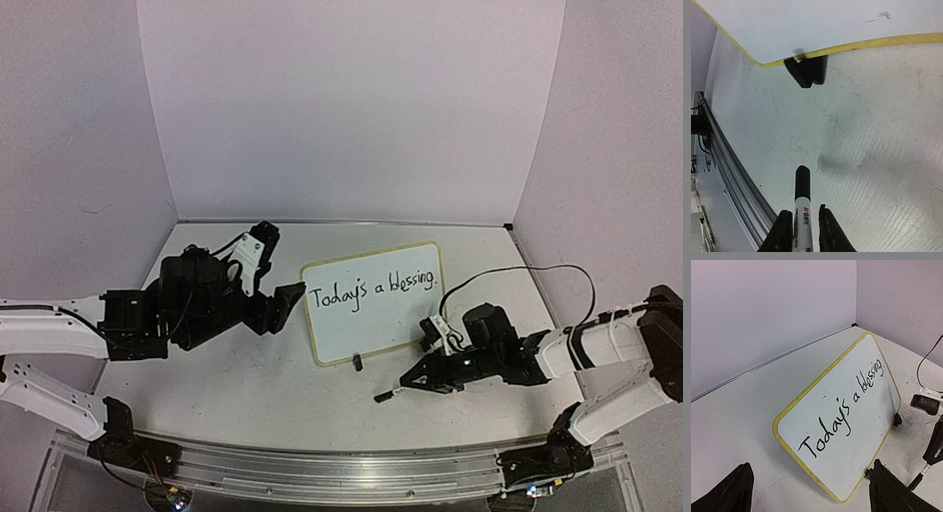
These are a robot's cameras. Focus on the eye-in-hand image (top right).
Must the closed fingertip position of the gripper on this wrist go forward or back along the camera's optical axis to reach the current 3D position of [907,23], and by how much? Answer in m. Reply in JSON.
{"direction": "back", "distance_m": 0.019}

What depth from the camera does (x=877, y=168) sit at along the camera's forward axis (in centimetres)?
12.5

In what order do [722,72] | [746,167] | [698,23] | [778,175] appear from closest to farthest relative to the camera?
[778,175]
[746,167]
[722,72]
[698,23]

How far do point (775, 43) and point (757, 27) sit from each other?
0.075ft

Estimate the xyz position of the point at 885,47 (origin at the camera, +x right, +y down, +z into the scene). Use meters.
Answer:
(0.051, -0.057, 0.119)

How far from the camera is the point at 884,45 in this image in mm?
97

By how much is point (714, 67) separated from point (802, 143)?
501 millimetres

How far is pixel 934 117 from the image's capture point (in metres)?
0.097

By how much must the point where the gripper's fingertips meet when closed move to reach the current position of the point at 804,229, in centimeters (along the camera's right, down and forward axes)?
(-0.1, 0.0, -1.4)

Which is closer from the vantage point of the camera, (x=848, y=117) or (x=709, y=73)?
(x=848, y=117)

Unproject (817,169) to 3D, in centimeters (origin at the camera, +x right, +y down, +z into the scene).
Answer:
(0.1, 4.1, 16.7)

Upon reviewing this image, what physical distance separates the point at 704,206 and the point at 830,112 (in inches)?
29.91

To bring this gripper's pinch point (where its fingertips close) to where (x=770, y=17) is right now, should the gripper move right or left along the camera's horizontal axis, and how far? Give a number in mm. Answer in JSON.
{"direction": "left", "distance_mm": 31}

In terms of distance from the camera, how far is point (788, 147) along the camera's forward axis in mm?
201

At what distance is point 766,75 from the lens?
241 mm

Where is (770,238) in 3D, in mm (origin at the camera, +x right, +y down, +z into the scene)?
(-19, 47, 64)

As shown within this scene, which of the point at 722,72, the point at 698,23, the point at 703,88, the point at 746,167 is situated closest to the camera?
the point at 746,167

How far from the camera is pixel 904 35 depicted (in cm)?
8.2

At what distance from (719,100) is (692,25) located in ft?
1.156

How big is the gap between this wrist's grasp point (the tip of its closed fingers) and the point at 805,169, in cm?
5.6

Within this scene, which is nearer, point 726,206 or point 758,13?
point 758,13

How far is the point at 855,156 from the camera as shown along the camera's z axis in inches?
5.46

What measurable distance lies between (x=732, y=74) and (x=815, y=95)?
0.269 metres

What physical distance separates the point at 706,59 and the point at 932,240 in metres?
0.757

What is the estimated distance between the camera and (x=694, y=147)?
0.652 metres

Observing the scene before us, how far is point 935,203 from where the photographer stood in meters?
0.093

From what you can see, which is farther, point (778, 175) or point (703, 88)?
point (703, 88)
